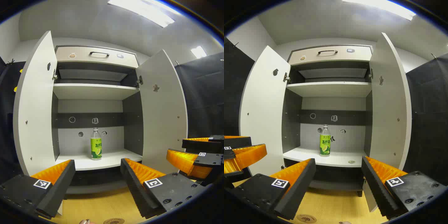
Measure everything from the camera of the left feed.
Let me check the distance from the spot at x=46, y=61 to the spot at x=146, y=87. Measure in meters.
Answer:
0.484 metres
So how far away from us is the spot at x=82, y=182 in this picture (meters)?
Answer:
0.482 metres
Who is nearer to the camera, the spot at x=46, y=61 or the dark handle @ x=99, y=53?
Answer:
the spot at x=46, y=61
